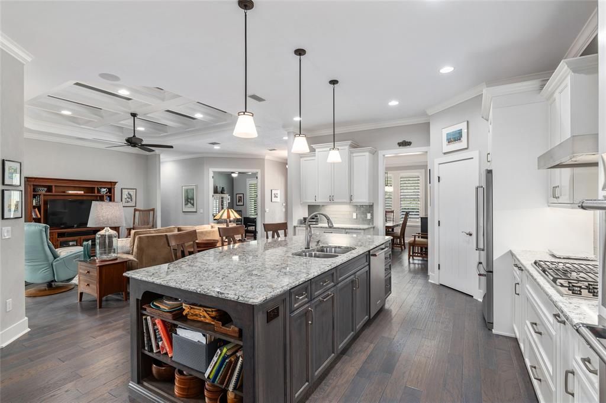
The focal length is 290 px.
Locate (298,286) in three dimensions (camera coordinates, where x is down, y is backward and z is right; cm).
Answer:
(53, -182, -3)

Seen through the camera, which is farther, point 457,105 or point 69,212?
point 69,212

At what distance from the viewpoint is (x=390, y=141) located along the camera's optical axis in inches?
218

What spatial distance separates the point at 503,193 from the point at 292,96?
294 cm

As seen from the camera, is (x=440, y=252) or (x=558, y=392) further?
(x=440, y=252)

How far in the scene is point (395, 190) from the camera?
905 centimetres

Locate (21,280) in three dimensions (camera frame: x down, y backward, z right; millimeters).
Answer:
(830, -3033, -2955)

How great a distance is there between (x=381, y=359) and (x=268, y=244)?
160cm

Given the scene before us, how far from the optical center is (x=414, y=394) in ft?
6.66

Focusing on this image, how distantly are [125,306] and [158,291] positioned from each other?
2435mm

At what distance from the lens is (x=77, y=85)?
4320 mm

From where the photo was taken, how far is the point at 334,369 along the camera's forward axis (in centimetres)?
232

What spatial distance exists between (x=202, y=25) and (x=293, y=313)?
8.11 ft

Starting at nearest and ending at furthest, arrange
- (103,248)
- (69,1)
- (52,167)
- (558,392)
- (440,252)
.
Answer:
1. (558,392)
2. (69,1)
3. (103,248)
4. (440,252)
5. (52,167)

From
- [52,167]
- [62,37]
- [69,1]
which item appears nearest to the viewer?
[69,1]

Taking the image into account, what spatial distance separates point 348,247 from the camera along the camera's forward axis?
3.06 meters

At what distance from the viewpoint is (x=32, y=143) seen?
21.4 feet

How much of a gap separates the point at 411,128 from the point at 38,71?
5.51 m

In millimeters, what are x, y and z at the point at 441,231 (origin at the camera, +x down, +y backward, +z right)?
(489, -4637, 2219)

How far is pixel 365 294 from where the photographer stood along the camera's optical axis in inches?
116

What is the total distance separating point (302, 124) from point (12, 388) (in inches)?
202

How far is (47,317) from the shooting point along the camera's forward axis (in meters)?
3.39

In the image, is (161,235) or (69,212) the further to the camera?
(69,212)
